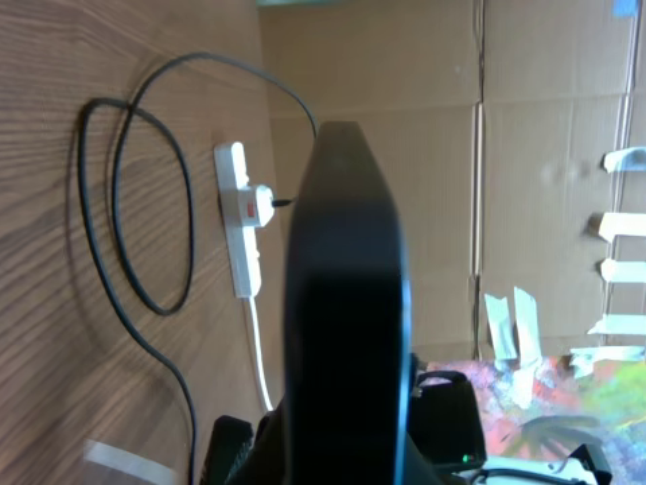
1. When you look at this photo, can you tell me which of the two, pixel [140, 465] or pixel [176, 430], is positioned farther away from the camera that took it?
pixel [176, 430]
2. When you look at this photo, can you tell me which of the two, pixel [518, 410] or pixel [431, 81], is positioned farther away from the camera that took it?
pixel [518, 410]
3. When you look at this photo, can you tell me which of the two, pixel [146, 124] or pixel [61, 22], is positioned farther away from the camera that took it?
pixel [146, 124]
4. Straight-line distance, pixel [61, 22] to pixel [140, 465]?
30.8 cm
5. I want to know how far pixel [529, 373] is from the camera.
106.5 cm
6. What is the distance between pixel [518, 410] and pixel [431, 81], measured point to point?
84.0 cm
